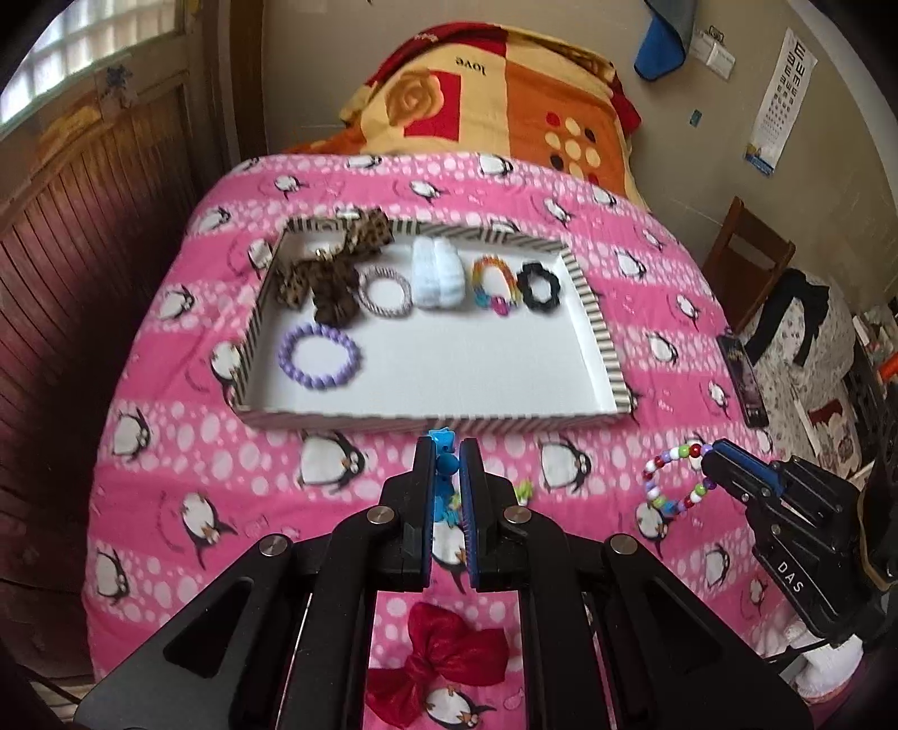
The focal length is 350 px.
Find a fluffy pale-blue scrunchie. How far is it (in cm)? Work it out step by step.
Pixel: (438, 273)
Edge pixels: (411, 273), (465, 273)
Size in pixels = 465 - 411 = 54 px
Actual size ~ 5.1 cm
Depth = focal length * actual size / size in pixels = 350 * 5.1 / 54 = 33.1 cm
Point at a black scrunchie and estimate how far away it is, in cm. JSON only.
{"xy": [539, 288], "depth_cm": 38.2}
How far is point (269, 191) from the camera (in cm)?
37.4
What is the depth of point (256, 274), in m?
0.319
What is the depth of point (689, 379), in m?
0.366
